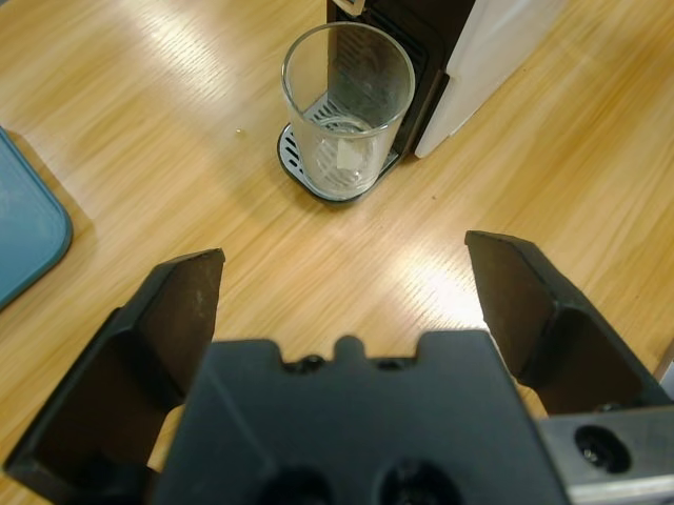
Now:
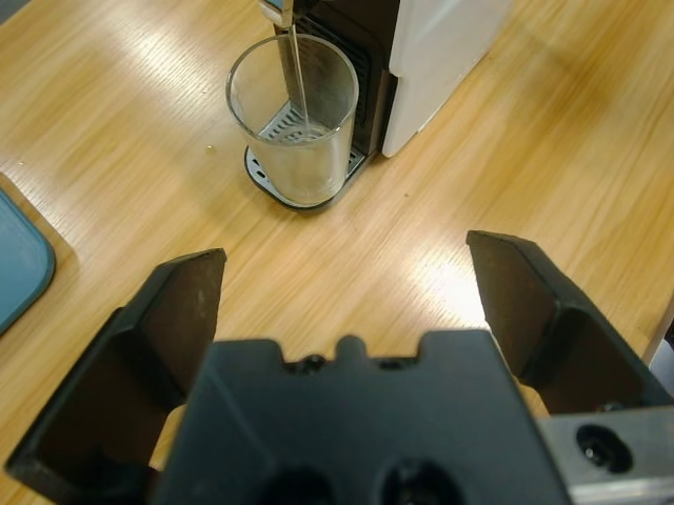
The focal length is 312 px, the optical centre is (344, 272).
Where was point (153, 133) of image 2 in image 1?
[182, 110]
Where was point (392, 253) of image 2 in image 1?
[416, 254]
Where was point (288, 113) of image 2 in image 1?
[325, 103]
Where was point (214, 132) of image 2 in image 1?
[245, 115]
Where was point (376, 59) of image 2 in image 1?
[434, 57]
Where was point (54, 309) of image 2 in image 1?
[67, 282]
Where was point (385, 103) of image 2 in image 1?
[431, 103]
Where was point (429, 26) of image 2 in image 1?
[491, 30]
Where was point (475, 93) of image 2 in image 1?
[508, 102]
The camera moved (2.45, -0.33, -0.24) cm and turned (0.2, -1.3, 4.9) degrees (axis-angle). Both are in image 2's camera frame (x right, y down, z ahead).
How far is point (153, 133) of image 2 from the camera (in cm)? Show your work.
In image 1: (182, 110)
Lens distortion: small
With the camera's turn undone = (182, 110) rotated by (-0.2, 1.3, -4.9) degrees = (178, 127)
Disparity in x = 178 - 153 = 25 px
Pixels from centre = 178 - 344 = -166 px
Depth = (focal length · move right - pixels from centre · move ahead) / disparity = (312 · 2.45 - (-166) · (-0.24)) / 25 = (764.4 - 39.84) / 25 = 724.56 / 25 = 29.0 cm
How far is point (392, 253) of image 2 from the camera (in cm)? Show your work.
In image 1: (416, 254)
Lens distortion: small
With the camera's turn undone = (416, 254) rotated by (-0.2, 1.3, -4.9) degrees = (422, 249)
Disparity in x = 422 - 392 = 30 px
Pixels from centre = 422 - 344 = 78 px
Depth = (focal length · move right - pixels from centre · move ahead) / disparity = (312 · 2.45 - 78 · (-0.24)) / 30 = (764.4 - (-18.72)) / 30 = 783.12 / 30 = 26.1 cm
